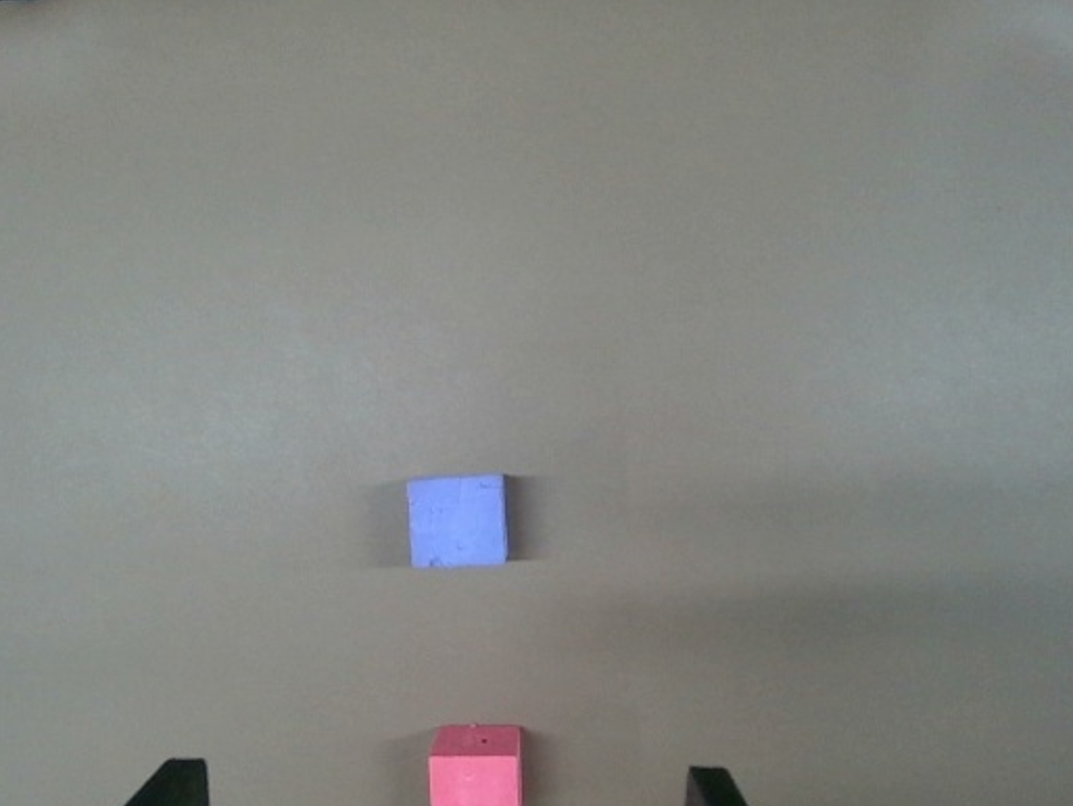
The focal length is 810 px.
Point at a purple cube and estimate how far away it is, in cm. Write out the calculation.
Pixel: (458, 512)
Edge pixels: (409, 524), (505, 519)
Span in pixels = √((505 − 409)² + (524 − 519)²) = 96 px
Actual span ≈ 6.3 cm
Distance from the camera = focal length × actual span ÷ span in pixels = 810 × 6.3 ÷ 96 = 53.2 cm
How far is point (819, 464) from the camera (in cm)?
57.5
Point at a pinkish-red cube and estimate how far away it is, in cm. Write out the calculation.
Pixel: (472, 759)
Edge pixels: (431, 783), (520, 783)
Span in pixels = 520 − 431 = 89 px
Actual span ≈ 6.0 cm
Distance from the camera = focal length × actual span ÷ span in pixels = 810 × 6.0 ÷ 89 = 54.6 cm
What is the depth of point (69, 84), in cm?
57.9
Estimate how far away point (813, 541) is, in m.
0.579
